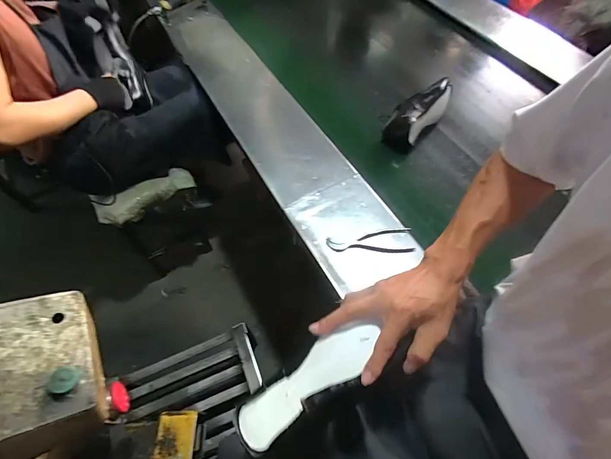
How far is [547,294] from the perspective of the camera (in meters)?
0.326

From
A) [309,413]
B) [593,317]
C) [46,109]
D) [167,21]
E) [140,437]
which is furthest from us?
[167,21]

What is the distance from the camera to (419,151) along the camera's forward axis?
3.232ft

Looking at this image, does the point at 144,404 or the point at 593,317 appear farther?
the point at 144,404

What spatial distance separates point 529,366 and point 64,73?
3.773 ft

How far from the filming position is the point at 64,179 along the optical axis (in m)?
1.042

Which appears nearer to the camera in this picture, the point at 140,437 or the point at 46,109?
the point at 46,109

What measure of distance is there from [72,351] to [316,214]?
557mm

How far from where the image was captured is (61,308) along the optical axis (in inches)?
24.91

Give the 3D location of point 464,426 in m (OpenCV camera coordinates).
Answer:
(0.213, 0.263, 0.448)

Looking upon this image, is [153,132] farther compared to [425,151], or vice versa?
[153,132]

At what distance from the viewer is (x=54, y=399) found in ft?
1.775

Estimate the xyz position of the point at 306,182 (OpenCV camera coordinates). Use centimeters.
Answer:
(0.4, -12.2, 87.5)

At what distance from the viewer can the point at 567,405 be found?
0.327 meters

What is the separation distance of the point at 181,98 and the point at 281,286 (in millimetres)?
800

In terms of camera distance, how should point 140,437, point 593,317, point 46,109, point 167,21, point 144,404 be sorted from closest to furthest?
point 593,317 → point 46,109 → point 140,437 → point 144,404 → point 167,21

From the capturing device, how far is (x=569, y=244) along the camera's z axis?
299 millimetres

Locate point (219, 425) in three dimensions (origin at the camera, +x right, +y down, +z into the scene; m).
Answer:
(-0.252, 0.573, 0.985)

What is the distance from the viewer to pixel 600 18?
1319 millimetres

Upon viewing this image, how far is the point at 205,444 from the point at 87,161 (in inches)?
35.74

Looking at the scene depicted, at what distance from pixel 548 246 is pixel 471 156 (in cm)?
72.5

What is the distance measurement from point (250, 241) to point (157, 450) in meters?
0.767

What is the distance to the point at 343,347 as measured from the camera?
42.4cm
